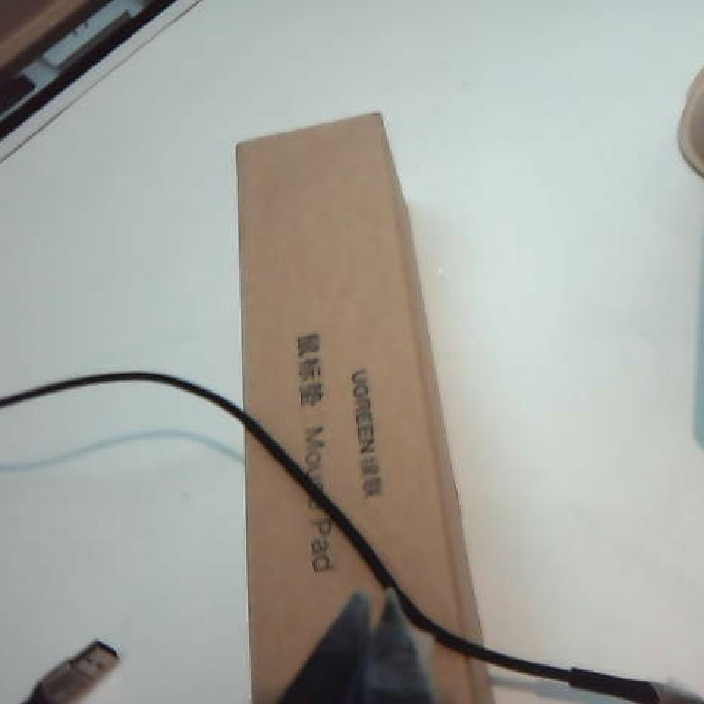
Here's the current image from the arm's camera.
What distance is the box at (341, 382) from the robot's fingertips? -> Right now, the box at (341, 382) is 14.9 cm from the gripper tips.
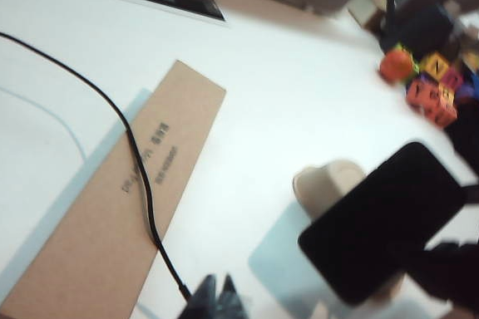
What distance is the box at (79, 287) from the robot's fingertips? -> Right now, the box at (79, 287) is 16.9 cm from the gripper tips.
